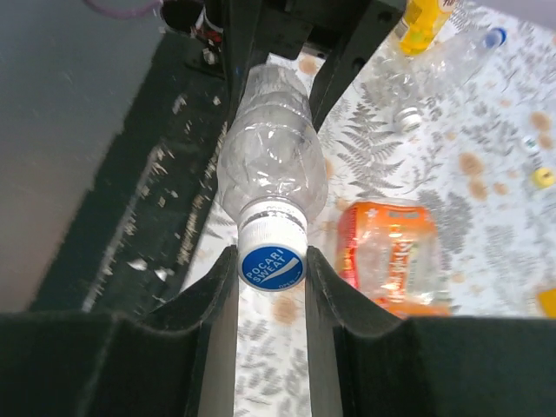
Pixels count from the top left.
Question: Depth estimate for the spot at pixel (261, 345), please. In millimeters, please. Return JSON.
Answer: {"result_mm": 365}

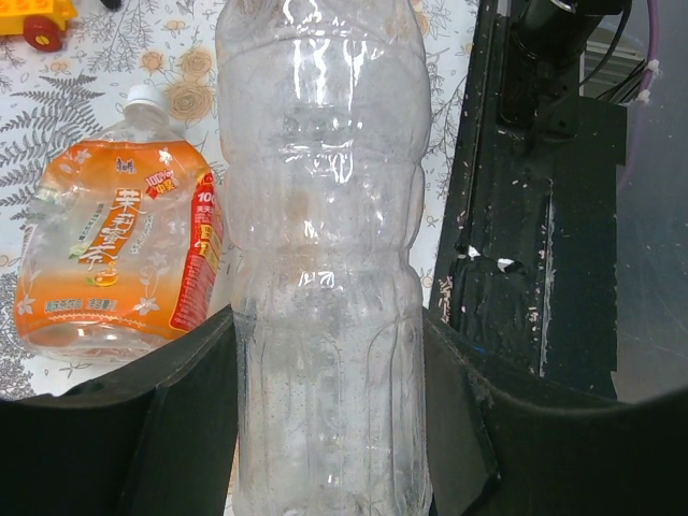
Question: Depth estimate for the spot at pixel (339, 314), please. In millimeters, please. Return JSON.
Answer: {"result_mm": 97}

